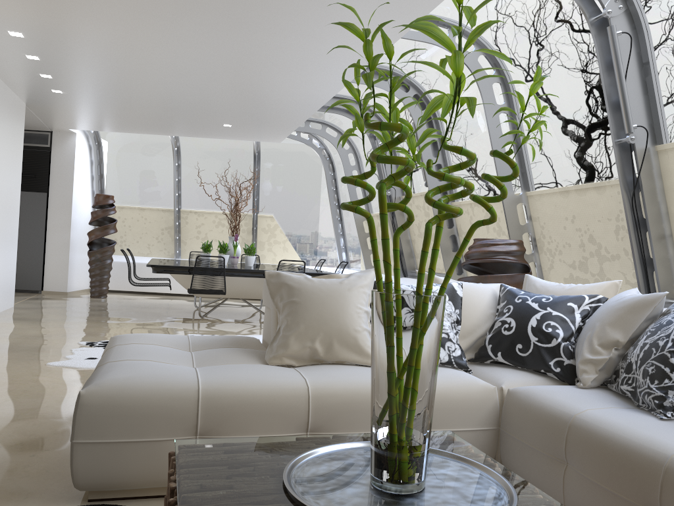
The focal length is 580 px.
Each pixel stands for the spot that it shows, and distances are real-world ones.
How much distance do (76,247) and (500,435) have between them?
979cm

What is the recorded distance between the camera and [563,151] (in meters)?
5.13

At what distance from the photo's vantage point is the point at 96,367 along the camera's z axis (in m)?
2.72

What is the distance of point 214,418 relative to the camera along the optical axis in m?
2.35

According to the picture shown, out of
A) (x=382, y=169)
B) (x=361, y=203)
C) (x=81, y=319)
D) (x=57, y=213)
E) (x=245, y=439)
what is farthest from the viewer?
(x=57, y=213)

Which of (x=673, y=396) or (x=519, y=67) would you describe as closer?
(x=673, y=396)

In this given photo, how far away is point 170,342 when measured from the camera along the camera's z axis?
10.7ft

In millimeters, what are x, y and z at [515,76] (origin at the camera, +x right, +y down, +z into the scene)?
(1678, -1666, 5501)

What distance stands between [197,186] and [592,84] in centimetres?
848

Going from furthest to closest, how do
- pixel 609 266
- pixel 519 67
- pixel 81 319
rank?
pixel 81 319 > pixel 519 67 > pixel 609 266

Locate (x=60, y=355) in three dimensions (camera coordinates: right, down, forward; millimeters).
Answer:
(-2415, 895, 5106)

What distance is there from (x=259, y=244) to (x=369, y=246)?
2.63m

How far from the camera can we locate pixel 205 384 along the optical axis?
7.89 feet

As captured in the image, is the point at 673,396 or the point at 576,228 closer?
the point at 673,396

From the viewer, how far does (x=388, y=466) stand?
1.51m

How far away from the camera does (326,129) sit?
10279mm

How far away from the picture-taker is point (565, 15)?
459 cm

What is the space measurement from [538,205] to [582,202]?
61 cm

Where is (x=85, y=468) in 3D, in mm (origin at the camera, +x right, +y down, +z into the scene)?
(-957, 821, 2224)

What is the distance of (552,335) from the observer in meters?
2.93

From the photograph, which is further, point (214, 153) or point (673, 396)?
point (214, 153)

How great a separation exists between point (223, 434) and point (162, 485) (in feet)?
1.02

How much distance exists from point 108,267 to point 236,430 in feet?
28.4
